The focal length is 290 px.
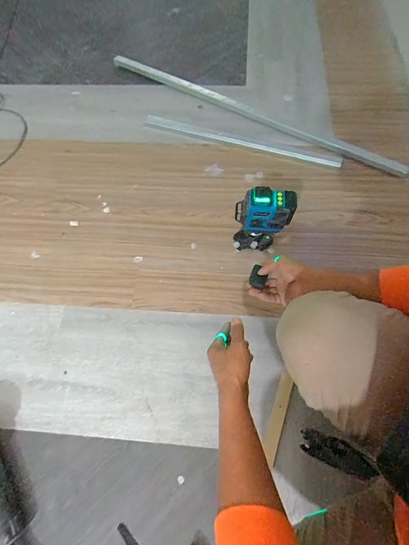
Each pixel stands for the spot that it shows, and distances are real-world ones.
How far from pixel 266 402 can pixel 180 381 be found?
0.20m

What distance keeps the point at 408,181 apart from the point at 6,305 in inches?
47.83

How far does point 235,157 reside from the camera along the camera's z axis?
37.25 inches

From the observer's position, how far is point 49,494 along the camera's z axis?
605 mm

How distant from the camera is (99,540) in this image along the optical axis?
57.8 cm

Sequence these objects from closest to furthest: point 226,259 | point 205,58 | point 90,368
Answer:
point 90,368 < point 226,259 < point 205,58

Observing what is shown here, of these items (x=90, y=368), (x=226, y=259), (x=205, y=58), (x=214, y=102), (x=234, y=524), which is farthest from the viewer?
(x=205, y=58)

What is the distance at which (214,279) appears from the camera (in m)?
0.80

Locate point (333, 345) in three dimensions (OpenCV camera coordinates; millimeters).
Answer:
(161, 91, 361)

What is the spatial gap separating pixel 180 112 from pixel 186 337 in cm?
77.9

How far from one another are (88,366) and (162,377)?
0.19 meters

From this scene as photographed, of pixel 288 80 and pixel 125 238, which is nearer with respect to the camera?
pixel 125 238

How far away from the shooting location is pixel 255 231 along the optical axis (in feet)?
2.40

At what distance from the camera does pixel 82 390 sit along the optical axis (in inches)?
27.39

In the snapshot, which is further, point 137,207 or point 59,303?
point 137,207

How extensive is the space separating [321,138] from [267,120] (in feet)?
0.61

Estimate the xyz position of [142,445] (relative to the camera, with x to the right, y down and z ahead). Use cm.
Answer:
(-13.9, 38.8, 64.8)

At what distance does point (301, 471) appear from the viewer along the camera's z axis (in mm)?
601

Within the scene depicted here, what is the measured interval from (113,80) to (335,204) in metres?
1.01

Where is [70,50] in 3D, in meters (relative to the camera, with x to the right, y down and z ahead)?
(-0.517, -0.854, 1.116)

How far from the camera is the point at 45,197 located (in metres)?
0.91

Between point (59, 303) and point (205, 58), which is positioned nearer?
point (59, 303)

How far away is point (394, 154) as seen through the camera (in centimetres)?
90.7
